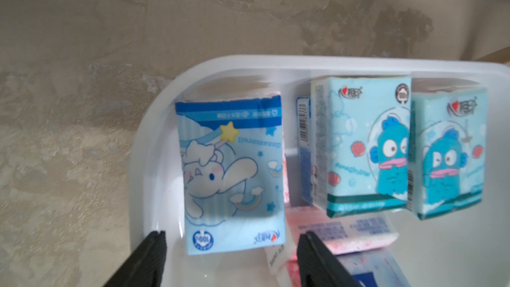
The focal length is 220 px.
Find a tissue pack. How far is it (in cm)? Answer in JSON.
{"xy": [229, 133], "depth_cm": 9.8}
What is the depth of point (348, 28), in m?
0.168
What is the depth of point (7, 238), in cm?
13.4
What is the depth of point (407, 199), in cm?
13.0
